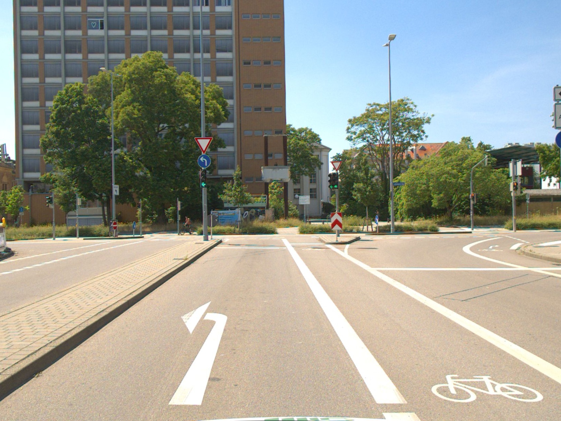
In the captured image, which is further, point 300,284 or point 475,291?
point 300,284

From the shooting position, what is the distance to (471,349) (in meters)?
6.30

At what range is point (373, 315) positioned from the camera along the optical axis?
27.4 feet

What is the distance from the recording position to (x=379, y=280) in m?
12.6

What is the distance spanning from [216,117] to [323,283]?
5782 centimetres

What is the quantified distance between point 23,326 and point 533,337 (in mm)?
6281

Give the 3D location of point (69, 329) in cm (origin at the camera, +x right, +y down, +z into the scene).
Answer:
(-251, 134, 673)

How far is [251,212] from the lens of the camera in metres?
64.4

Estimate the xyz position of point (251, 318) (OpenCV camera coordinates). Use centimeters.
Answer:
(-42, 147, 813)

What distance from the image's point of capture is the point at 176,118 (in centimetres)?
6378

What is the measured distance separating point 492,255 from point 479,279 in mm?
7113

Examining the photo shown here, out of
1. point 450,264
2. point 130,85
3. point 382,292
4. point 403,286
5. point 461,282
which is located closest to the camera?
point 382,292

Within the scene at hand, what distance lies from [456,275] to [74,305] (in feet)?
30.0

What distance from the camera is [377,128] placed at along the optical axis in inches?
3113

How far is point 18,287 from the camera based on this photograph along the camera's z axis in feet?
38.7

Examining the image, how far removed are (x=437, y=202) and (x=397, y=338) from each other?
50196 mm

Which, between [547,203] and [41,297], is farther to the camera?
[547,203]

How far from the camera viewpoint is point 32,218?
257 feet

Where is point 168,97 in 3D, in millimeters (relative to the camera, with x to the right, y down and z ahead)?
(-12710, -12294, 64421)

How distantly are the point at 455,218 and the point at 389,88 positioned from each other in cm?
2587

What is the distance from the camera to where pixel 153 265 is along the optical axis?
14.5 meters

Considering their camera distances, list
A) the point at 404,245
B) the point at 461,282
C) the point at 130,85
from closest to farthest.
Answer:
the point at 461,282
the point at 404,245
the point at 130,85

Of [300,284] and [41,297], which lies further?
[300,284]
